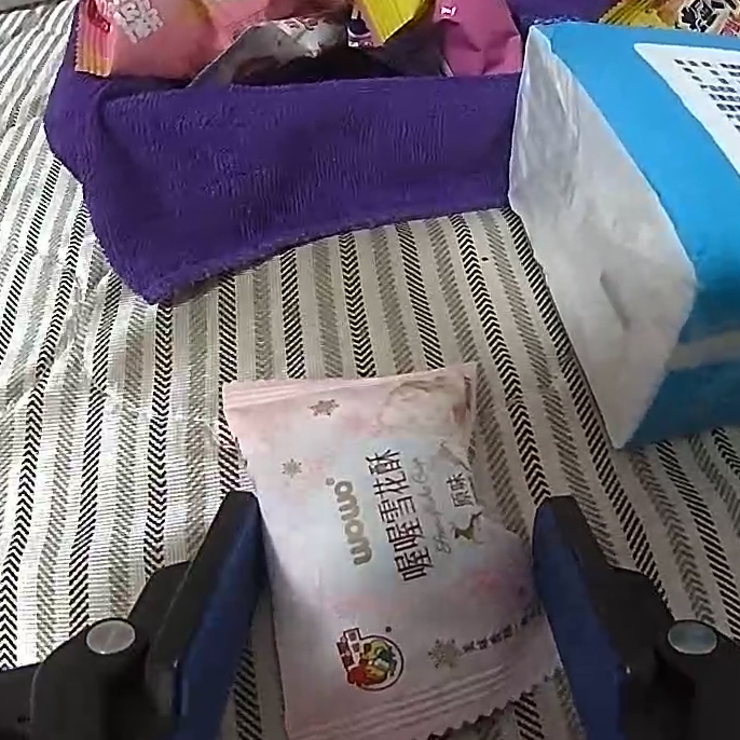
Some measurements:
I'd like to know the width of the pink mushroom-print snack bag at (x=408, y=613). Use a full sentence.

The width of the pink mushroom-print snack bag at (x=408, y=613) is 4.4 cm.

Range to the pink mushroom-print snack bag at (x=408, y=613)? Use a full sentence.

In camera coordinates, the pink mushroom-print snack bag at (x=408, y=613) has a depth of 10.7 cm.

